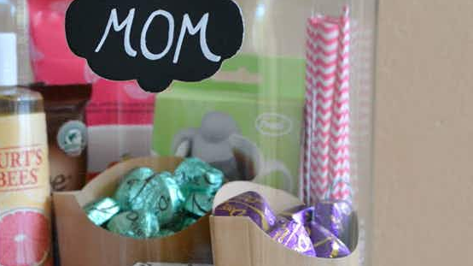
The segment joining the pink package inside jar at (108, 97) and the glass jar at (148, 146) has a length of four centimetres.
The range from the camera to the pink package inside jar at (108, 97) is one hundred centimetres.
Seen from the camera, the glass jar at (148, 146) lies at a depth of ninety-nine centimetres.
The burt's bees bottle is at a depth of ninety-four centimetres.
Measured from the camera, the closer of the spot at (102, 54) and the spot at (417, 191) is the spot at (102, 54).
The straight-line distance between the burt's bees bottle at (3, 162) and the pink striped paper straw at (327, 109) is eighteen centimetres.
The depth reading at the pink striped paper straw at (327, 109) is ninety-seven centimetres.
